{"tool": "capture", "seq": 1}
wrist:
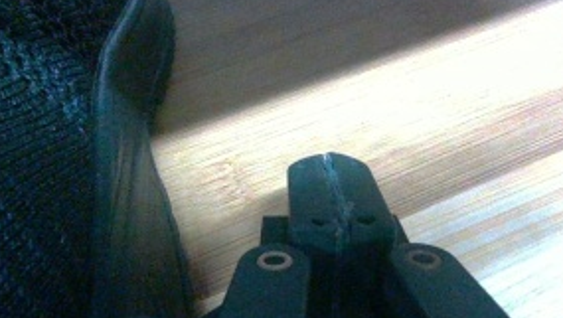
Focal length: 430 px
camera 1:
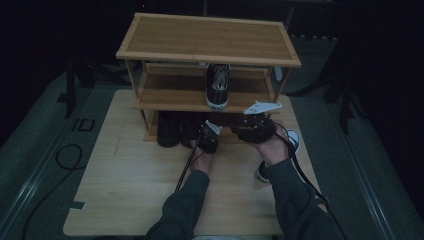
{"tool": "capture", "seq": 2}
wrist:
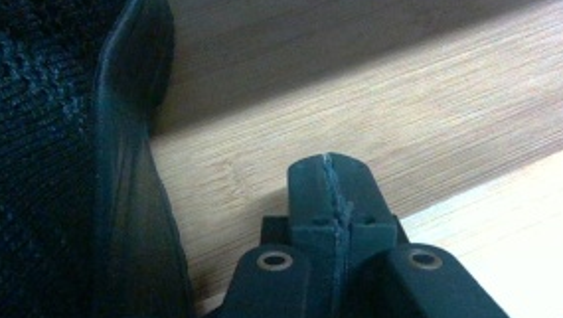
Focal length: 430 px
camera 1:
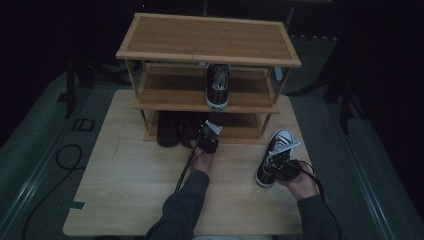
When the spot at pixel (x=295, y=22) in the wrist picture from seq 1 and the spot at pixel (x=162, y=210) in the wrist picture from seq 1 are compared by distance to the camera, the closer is the spot at pixel (x=162, y=210) in the wrist picture from seq 1.
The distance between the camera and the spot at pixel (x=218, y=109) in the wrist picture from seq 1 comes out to 14 cm.
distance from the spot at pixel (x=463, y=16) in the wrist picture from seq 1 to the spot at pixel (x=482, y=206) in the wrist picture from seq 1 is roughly 8 cm
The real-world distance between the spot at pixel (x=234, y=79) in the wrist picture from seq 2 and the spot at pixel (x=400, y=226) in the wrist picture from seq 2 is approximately 9 cm.
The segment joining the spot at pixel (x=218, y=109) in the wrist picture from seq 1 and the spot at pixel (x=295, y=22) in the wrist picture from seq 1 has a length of 5 cm.
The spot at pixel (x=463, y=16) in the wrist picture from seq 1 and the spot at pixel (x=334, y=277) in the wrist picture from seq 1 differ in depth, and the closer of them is the spot at pixel (x=334, y=277) in the wrist picture from seq 1.
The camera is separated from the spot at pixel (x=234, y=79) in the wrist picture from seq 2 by 15 cm.
